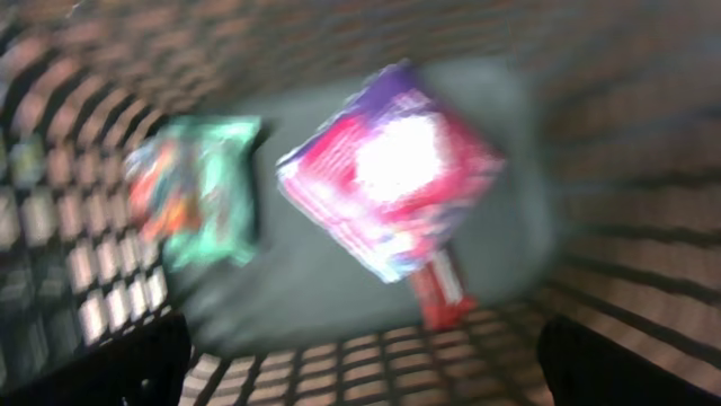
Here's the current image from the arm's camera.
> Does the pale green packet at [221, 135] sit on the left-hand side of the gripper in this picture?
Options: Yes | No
Yes
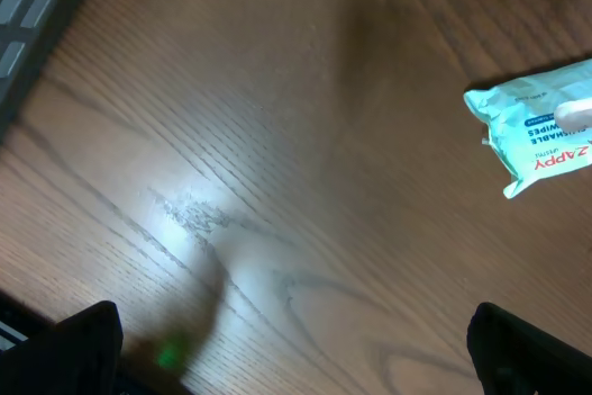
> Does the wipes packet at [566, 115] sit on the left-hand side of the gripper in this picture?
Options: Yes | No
No
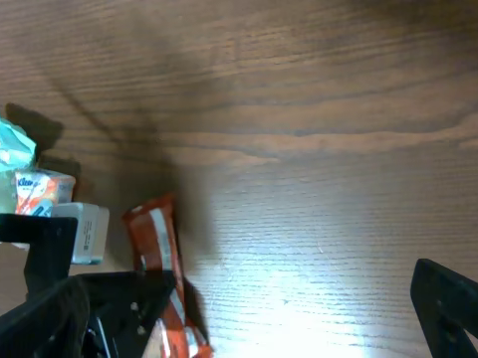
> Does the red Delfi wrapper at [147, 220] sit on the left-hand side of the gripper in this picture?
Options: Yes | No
Yes
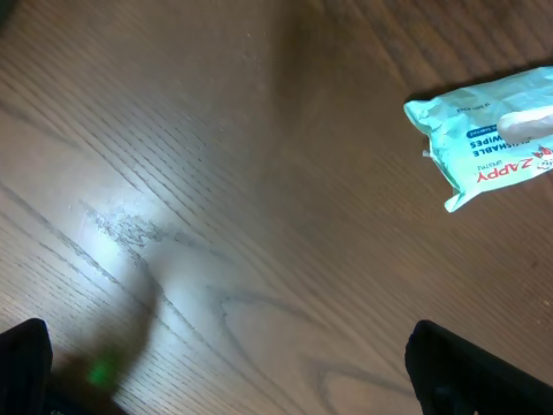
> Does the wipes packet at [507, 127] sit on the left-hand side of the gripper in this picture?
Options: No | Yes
No
